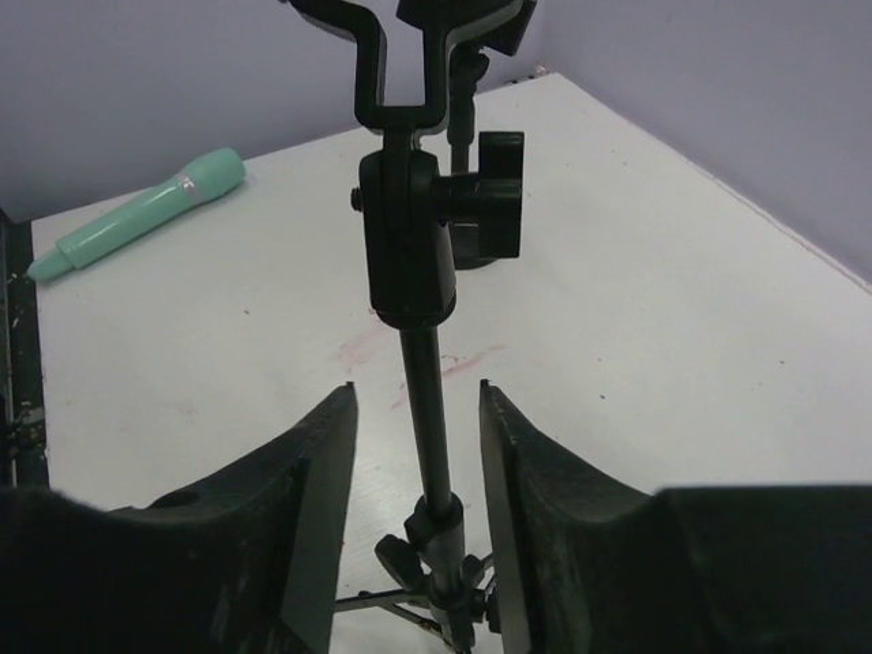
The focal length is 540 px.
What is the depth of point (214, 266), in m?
0.53
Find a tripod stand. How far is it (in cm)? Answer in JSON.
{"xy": [413, 205], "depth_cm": 12.0}
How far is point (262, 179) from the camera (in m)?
0.62
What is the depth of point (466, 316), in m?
0.49
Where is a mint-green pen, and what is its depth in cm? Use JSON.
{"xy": [210, 176], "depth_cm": 57.5}
